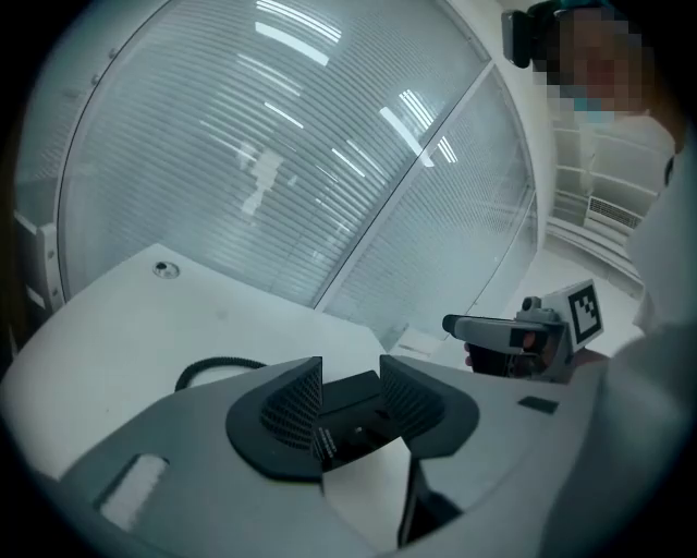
Compared with the point at <489, 290>, is the point at <248, 365> closer to the camera? yes
Distance from camera: which is greater, the point at <448, 288> or the point at <283, 313>? The point at <448, 288> is further.
Looking at this photo, what's the depth of the point at <366, 305>? The point at <366, 305> sits about 0.670 m away.
How far from the camera would you say the point at <295, 221> is? 0.433 m, roughly.
